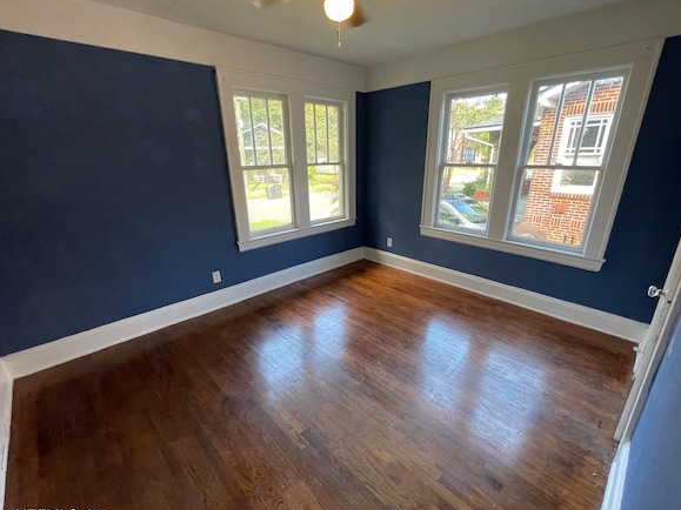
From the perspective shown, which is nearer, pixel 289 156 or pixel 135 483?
pixel 135 483

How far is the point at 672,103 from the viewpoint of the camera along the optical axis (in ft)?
6.96

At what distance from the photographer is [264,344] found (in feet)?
8.26

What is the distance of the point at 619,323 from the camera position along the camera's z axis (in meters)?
2.58

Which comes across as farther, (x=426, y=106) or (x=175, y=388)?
(x=426, y=106)

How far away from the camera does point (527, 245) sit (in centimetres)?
300

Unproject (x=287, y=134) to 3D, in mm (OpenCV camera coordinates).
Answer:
(-576, -1309, 3320)

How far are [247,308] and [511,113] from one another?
3167 millimetres

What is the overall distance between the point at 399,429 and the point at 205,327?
1.95 meters

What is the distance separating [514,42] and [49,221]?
13.0ft

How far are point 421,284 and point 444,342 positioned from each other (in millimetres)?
1189

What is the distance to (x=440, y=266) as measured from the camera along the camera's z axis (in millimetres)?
3716

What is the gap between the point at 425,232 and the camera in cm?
376

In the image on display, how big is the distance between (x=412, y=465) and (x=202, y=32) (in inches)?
136

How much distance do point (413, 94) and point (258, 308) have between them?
293 centimetres

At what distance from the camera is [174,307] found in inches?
112

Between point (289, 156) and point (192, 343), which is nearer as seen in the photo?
point (192, 343)

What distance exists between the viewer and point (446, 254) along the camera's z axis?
143 inches

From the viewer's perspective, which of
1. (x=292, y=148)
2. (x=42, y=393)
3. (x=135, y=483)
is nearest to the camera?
(x=135, y=483)

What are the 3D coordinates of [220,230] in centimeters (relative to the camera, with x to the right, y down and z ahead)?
(-120, -24, 302)

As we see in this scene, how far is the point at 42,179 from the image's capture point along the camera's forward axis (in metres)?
2.08

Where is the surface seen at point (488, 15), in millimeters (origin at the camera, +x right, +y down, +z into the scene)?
(1137, -1834, 2364)

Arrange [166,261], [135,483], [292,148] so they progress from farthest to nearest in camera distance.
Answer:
[292,148]
[166,261]
[135,483]
